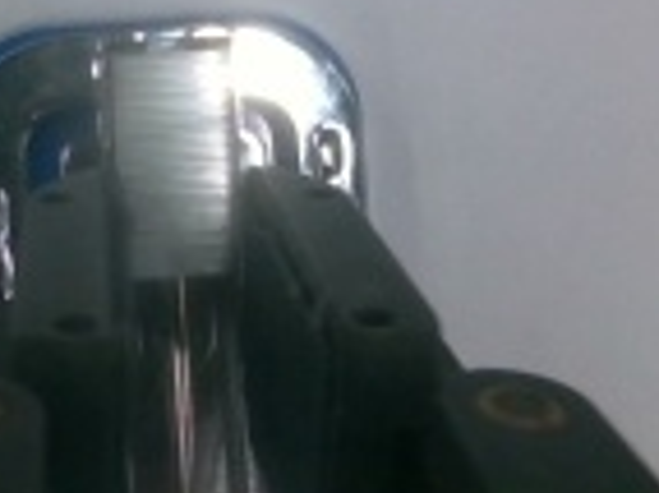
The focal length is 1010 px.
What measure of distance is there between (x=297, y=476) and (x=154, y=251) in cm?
2.6

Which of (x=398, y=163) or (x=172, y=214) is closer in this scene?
(x=172, y=214)

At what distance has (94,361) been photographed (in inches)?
2.87

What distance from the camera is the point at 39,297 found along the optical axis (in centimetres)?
7.7

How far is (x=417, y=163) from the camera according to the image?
152 millimetres

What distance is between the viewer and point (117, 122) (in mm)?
94

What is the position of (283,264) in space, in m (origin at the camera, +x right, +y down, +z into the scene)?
(-0.004, 0.002, 0.088)

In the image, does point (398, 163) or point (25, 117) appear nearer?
point (25, 117)

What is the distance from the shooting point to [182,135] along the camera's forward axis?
94mm

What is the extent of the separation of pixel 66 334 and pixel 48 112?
0.06 m

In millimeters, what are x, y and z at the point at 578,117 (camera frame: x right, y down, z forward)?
(35, -19, 157)

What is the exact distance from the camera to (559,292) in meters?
0.16

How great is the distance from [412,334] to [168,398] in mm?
30

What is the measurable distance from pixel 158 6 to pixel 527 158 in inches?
2.28

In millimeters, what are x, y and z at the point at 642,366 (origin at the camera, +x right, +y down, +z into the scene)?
(44, 17, 160)

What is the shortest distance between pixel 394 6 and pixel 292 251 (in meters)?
0.07

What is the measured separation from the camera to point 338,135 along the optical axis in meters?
0.13

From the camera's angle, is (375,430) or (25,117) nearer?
(375,430)

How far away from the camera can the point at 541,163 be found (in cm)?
15.6

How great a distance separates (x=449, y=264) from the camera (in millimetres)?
153

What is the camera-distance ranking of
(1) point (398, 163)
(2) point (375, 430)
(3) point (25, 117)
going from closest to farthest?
1. (2) point (375, 430)
2. (3) point (25, 117)
3. (1) point (398, 163)

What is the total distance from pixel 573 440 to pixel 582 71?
94 mm

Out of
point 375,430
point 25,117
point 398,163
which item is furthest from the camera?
point 398,163
